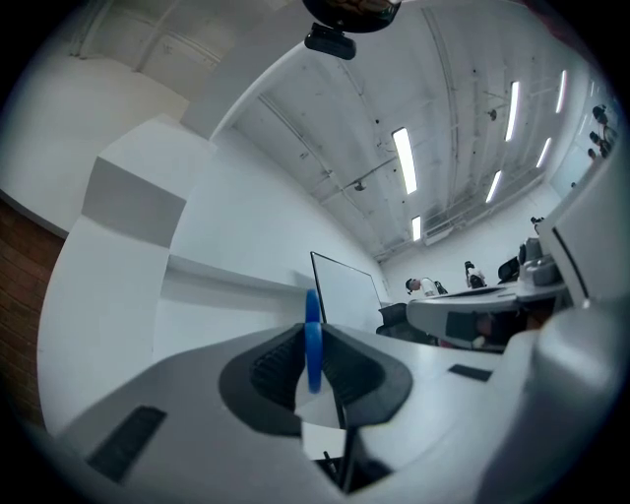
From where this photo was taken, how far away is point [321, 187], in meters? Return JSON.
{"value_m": 2.15}
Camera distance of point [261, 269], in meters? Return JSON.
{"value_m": 0.83}
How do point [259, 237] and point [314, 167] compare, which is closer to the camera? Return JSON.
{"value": "point [259, 237]"}
